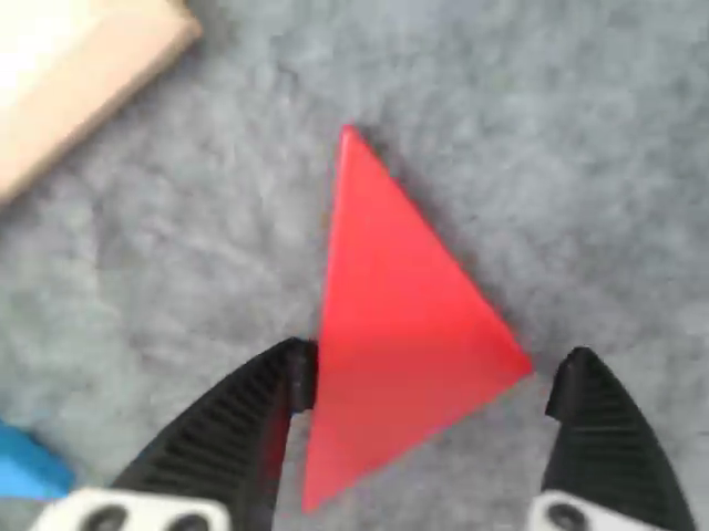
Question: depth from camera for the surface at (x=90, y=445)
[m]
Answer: About 0.119 m

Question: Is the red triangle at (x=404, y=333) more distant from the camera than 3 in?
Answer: Yes

